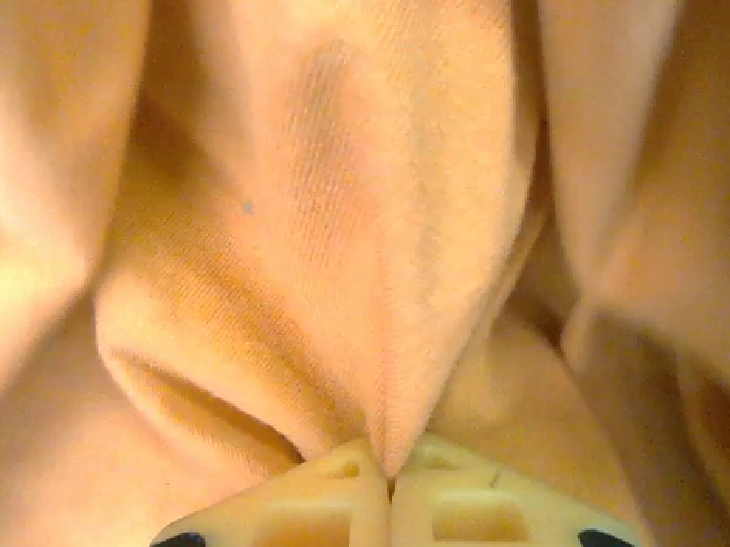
Query: Find the distance between the t-shirt at (351, 253) and the camera.
A) 14.9cm
B) 8.1cm
C) 4.4cm
D) 2.4cm
Result: B)
Query: I'm checking: the spot at (616, 271) further than 10cm from the camera?
A) Yes
B) No
Result: B)
Query: How far apart are the spot at (591, 460) and the t-shirt at (351, 253) in real space, point to point?
A) 5.3cm
B) 0.5cm
C) 1.1cm
D) 2.4cm
Result: A)
Query: what's the real distance the spot at (541, 326) to the spot at (685, 522)
A) 4.0cm
B) 13.1cm
C) 23.9cm
D) 7.2cm
Result: A)
Query: In this picture, how far from the camera is the spot at (430, 62)?
A) 7.0cm
B) 3.7cm
Result: A)
